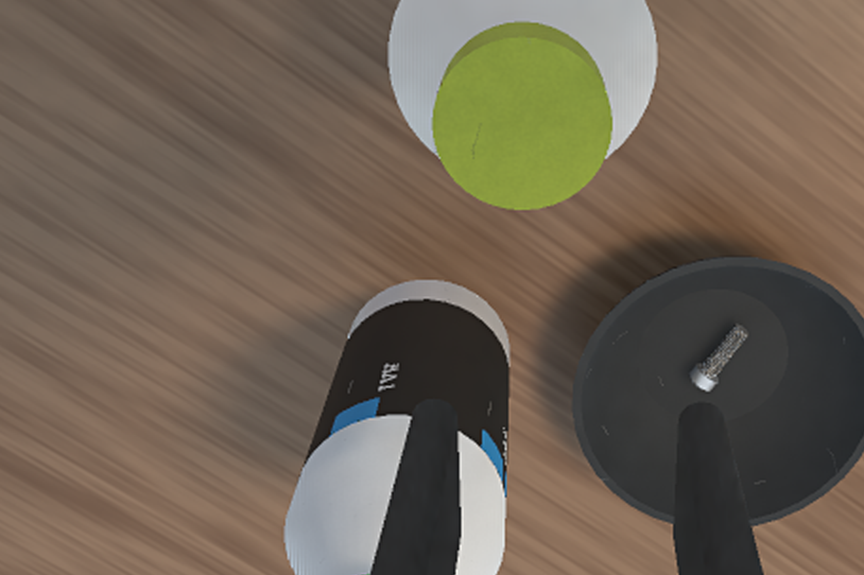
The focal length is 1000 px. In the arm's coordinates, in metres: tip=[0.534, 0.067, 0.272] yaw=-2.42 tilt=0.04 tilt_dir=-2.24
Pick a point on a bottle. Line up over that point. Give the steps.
Bottle: at (522, 76)
Going straight down, the gripper lands at: (542, 81)
Error right in the image ≈ -0.006 m
Error up in the image ≈ 0.042 m
Image right, in the arm's axes = (cos(yaw), sin(yaw)) = (cos(-2.42), sin(-2.42)) = (-0.751, -0.661)
Image up, in the arm's axes = (-sin(yaw), cos(yaw)) = (0.661, -0.751)
Move = error right × image right + error up × image up = -0.006 × (-0.751, -0.661) + 0.042 × (0.661, -0.751) = (0.032, -0.028) m
Target = tip + move = (0.534, 0.067) + (0.032, -0.028) = (0.566, 0.039) m
Distance to move = √(0.032² + (-0.028)²) = 0.043 m
Lined up before the move (within 0.02 m)? 0.043 ≥ 0.02, so no
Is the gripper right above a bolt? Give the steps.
Bolt: at (717, 360)
Going straight down, the gripper lands at: (542, 81)
Error right in the image ≈ 0.059 m
Error up in the image ≈ -0.096 m
Image right, in the arm's axes = (cos(yaw), sin(yaw)) = (cos(-2.42), sin(-2.42)) = (-0.751, -0.661)
Image up, in the arm's axes = (-sin(yaw), cos(yaw)) = (0.661, -0.751)
Move = error right × image right + error up × image up = 0.059 × (-0.751, -0.661) + (-0.096) × (0.661, -0.751) = (-0.108, 0.033) m
Target = tip + move = (0.534, 0.067) + (-0.108, 0.033) = (0.426, 0.100) m
Distance to move = √((-0.108)² + 0.033²) = 0.113 m
Lined up (within 0.02 m)? 0.113 ≥ 0.02, so no
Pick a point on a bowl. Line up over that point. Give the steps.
Bowl: at (764, 390)
Going straight down, the gripper lands at: (542, 81)
Error right in the image ≈ 0.079 m
Error up in the image ≈ -0.113 m
Image right, in the arm's axes = (cos(yaw), sin(yaw)) = (cos(-2.42), sin(-2.42)) = (-0.751, -0.661)
Image up, in the arm's axes = (-sin(yaw), cos(yaw)) = (0.661, -0.751)
Move = error right × image right + error up × image up = 0.079 × (-0.751, -0.661) + (-0.113) × (0.661, -0.751) = (-0.134, 0.033) m
Target = tip + move = (0.534, 0.067) + (-0.134, 0.033) = (0.400, 0.100) m
Distance to move = √((-0.134)² + 0.033²) = 0.138 m
Lined up before the move (within 0.02 m)? 0.138 ≥ 0.02, so no
